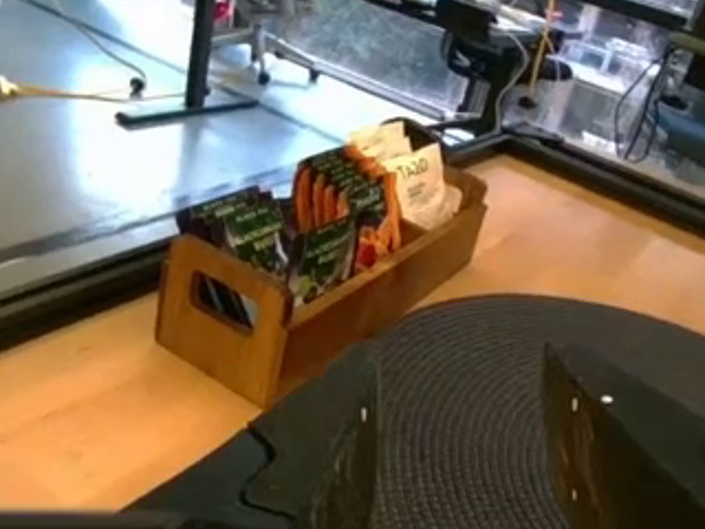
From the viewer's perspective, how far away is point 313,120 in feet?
10.87

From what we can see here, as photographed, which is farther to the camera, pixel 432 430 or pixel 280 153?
pixel 280 153

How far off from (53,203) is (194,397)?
6.502 feet

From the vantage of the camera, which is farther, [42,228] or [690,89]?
[42,228]

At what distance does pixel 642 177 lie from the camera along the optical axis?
77.8 cm

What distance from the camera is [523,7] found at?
305.7 centimetres

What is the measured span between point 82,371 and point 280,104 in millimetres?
3165

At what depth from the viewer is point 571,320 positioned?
0.49 metres

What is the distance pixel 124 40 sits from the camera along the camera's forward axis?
3.70 metres

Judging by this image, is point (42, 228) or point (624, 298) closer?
point (624, 298)

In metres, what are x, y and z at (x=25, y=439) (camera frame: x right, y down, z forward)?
(-0.135, 0.073, 0.306)

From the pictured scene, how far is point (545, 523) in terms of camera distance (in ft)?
1.04

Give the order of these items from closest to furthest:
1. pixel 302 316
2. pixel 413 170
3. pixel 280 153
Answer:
1. pixel 302 316
2. pixel 413 170
3. pixel 280 153

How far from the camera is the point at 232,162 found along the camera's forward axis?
8.878 feet

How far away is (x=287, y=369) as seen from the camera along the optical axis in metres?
0.35

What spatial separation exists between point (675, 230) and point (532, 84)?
163.8 centimetres

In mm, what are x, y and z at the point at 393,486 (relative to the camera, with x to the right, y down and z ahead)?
(19, 99, 321)

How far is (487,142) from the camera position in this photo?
0.77m

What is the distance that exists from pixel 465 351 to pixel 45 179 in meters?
2.13

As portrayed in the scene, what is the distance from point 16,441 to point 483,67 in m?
2.23

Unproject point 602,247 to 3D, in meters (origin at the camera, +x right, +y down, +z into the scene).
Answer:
(0.224, -0.015, 0.624)

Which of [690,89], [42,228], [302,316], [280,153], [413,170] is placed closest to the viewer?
[302,316]

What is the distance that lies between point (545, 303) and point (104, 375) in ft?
0.99
